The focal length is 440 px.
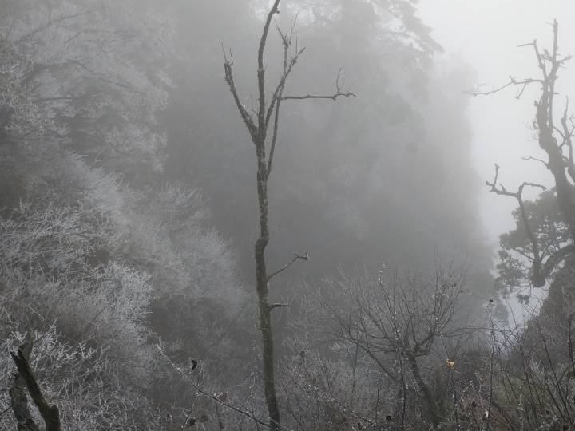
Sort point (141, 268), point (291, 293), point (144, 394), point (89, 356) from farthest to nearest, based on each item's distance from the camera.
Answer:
point (291, 293) > point (141, 268) > point (144, 394) > point (89, 356)

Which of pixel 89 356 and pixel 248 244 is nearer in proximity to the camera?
pixel 89 356

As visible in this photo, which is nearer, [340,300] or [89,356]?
[89,356]

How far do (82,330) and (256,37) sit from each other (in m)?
18.4

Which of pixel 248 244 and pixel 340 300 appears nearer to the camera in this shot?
pixel 340 300

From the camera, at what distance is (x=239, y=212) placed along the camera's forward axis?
20.3 m

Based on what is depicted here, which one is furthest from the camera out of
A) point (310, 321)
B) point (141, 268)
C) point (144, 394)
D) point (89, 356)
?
point (310, 321)

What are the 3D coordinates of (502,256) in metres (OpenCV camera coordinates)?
(7.41, 1.42, 16.26)

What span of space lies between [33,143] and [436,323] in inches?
461

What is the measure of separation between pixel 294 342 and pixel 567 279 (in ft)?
25.9

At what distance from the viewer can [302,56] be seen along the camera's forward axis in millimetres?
23117

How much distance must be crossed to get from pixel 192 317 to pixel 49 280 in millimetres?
5658

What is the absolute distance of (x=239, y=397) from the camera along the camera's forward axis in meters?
11.2

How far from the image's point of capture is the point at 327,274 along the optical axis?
63.5 ft

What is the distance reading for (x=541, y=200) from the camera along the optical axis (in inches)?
629

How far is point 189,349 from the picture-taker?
13576mm

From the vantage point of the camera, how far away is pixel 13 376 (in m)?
1.80

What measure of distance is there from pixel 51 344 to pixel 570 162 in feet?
44.6

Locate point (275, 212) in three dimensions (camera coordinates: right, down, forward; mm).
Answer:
(-608, -135, 21225)

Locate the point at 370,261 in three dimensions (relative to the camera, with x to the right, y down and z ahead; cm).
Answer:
(370, 207, 2049)

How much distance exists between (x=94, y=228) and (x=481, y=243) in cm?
2182

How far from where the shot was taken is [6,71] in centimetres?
955

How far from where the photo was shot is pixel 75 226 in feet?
37.0
